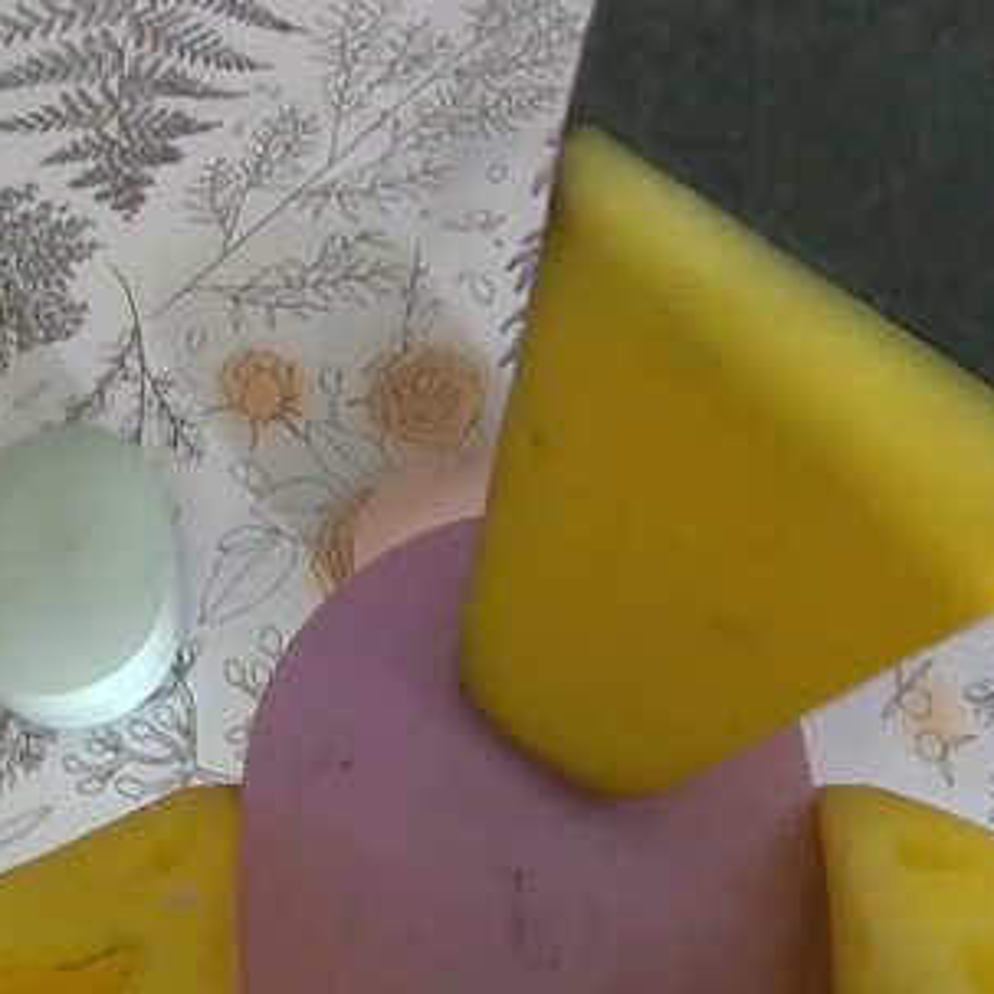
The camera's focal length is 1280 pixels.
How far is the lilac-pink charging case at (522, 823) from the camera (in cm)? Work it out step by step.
Actual span ≈ 3.8 cm
Edge pixels: (241, 823), (815, 823)
Span in pixels = 815 − 241 = 574 px
Depth = focal length × actual span ÷ span in pixels = 1280 × 3.8 ÷ 574 = 8.5 cm
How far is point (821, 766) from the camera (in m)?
0.252
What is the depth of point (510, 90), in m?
0.359
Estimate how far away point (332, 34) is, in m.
0.369
